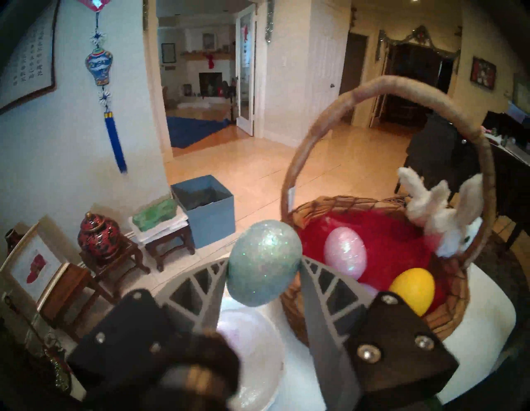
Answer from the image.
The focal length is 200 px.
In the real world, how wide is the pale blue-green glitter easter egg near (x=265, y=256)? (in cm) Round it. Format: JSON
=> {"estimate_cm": 4}
